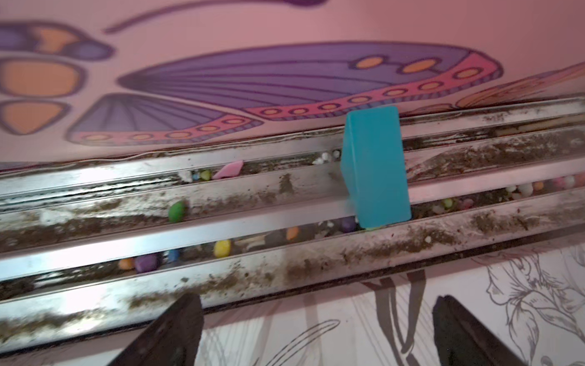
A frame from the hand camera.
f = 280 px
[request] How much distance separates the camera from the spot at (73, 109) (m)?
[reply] 0.091
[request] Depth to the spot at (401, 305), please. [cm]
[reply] 14.2
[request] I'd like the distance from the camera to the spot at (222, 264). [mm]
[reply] 149
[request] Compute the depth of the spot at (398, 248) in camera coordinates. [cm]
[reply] 15.0
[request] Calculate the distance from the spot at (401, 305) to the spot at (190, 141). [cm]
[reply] 13.5
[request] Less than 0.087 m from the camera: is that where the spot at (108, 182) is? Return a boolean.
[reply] False
